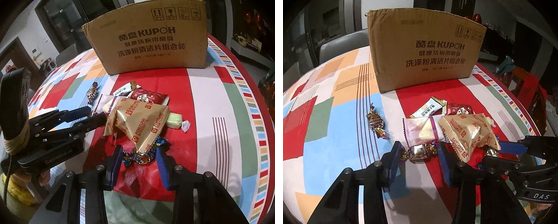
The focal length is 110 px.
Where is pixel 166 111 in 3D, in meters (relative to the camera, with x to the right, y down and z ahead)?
(0.034, -0.009, 0.131)

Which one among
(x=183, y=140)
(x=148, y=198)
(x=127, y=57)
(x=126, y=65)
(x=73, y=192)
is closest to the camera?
(x=73, y=192)

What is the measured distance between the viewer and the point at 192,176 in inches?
2.53

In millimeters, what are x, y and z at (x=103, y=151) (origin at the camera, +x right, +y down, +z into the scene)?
(-52, 49, 145)

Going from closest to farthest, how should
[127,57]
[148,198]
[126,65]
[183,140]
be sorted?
[148,198] → [183,140] → [127,57] → [126,65]

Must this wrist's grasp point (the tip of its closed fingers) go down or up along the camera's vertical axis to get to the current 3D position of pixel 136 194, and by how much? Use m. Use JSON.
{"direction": "down", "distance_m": 0.054}

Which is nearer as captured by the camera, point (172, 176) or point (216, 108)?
point (172, 176)

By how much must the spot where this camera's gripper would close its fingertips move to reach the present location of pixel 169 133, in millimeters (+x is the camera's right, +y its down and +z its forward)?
(38, -18, 5)

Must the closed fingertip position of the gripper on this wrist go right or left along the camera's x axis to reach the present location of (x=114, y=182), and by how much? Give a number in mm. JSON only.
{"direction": "left", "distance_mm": 20}

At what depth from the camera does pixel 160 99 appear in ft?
0.49

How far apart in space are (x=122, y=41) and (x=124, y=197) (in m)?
0.25

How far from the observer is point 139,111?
12.1 centimetres

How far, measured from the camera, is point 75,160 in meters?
0.15

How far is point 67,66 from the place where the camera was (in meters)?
0.54

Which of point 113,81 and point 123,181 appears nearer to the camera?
point 123,181

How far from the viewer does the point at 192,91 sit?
0.519ft

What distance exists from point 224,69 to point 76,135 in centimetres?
30.1

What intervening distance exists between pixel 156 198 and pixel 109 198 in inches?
2.43

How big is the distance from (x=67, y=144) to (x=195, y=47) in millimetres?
241

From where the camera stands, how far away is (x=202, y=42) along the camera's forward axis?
128 mm

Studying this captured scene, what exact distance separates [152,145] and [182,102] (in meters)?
0.09

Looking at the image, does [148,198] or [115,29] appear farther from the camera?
[115,29]

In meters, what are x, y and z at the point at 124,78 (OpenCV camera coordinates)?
(-0.032, -0.090, 0.226)

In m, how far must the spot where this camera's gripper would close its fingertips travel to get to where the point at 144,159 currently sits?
0.02

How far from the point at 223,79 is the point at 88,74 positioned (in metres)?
0.38

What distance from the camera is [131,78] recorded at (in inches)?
8.55

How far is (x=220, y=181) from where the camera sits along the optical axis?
8.2 cm
